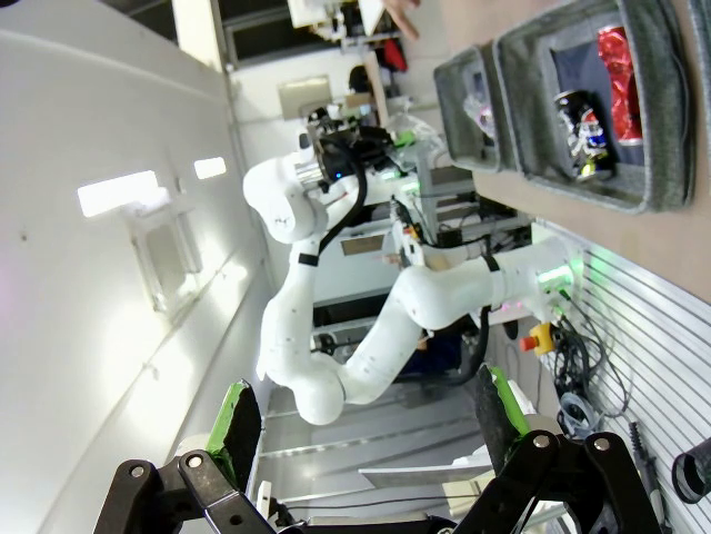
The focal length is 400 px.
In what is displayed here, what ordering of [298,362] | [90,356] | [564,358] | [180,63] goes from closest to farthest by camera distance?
[298,362] < [564,358] < [90,356] < [180,63]

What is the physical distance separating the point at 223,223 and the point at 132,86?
6.159 ft

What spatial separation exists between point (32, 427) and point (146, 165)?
2136mm

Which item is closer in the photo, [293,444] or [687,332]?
[687,332]

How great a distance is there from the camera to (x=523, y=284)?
0.85 m

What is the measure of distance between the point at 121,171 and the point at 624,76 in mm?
2881

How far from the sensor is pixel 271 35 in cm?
479.9

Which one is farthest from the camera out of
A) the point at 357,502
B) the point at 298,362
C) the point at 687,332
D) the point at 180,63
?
the point at 180,63

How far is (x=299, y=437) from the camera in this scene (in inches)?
150.30

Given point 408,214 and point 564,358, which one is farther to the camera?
point 408,214

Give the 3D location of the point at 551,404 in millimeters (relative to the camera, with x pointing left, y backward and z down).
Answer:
(-1486, -2696, 943)

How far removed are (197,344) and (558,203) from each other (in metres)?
3.03

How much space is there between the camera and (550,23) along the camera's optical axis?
0.39m

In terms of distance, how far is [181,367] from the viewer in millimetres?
2780

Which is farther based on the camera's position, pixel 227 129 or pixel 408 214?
pixel 227 129

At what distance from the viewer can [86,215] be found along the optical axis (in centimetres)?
199.7

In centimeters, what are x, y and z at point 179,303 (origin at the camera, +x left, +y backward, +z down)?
(134.6, -297.1, 19.5)

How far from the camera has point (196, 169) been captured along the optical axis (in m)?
3.72

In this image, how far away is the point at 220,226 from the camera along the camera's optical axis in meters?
4.12

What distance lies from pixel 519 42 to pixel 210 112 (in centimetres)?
459.1

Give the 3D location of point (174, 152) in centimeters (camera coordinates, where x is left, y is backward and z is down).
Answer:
(159.1, -329.6, -111.8)

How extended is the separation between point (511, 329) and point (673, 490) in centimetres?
301.6

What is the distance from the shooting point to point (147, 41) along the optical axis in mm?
2851
